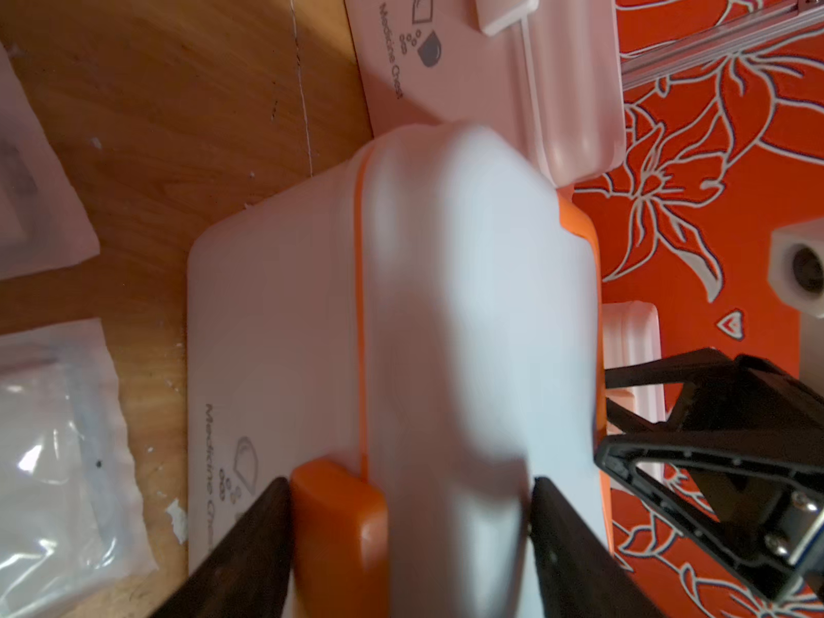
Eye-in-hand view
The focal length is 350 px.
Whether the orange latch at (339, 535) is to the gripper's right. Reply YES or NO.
NO
